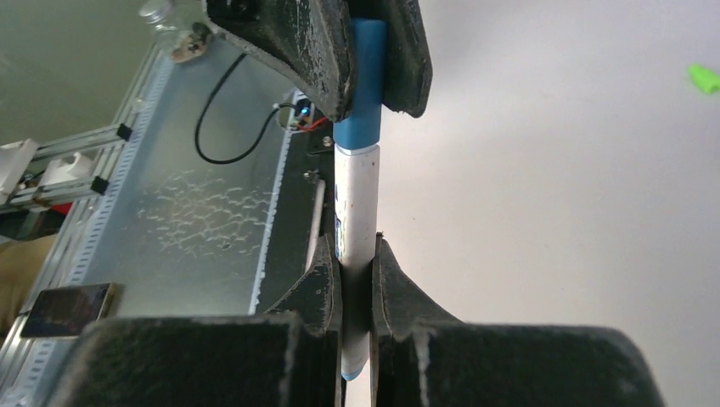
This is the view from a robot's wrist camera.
Pixel (650, 341) is it farther from camera than pixel (130, 58)? Answer yes or no.

No.

In terms of depth, which comes first from the camera: pixel (660, 294) or pixel (233, 89)?

Pixel (660, 294).

Which of pixel (523, 117) or pixel (83, 314) is the shorter distance from the camera?

That's pixel (523, 117).

What distance is there between pixel (233, 89) and pixel (130, 58)?

roughly 34.3 inches

Would you say pixel (166, 21) sits under 21 inches away from the camera? Answer yes or no.

No.

In three-dimensional space, how far apart are pixel (83, 314) and pixel (660, 294)?

Straight line: 27.1 inches.

Not the pixel distance, the real one: how far is pixel (650, 341) from pixel (523, 117)?

About 10.1 inches.

